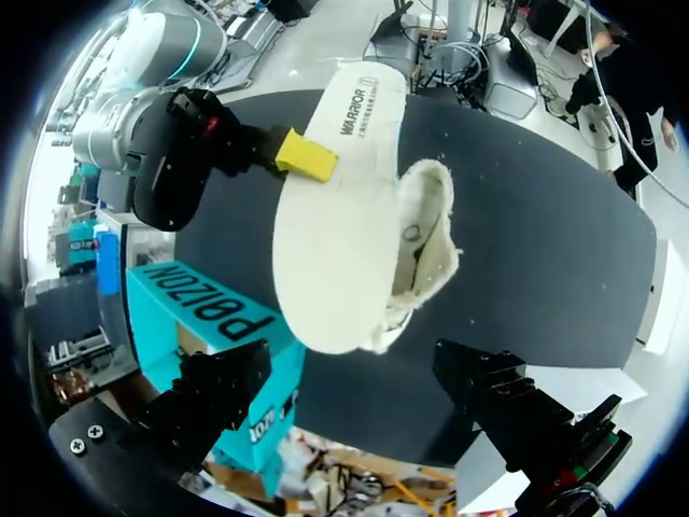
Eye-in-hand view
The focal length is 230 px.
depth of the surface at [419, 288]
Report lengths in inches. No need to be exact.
9in
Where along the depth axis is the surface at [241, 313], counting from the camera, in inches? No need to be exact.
13in
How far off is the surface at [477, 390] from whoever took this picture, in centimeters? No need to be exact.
6cm
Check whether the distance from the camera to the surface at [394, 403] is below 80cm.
Yes
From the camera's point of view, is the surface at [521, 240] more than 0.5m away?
No
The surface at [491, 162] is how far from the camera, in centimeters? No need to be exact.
26cm
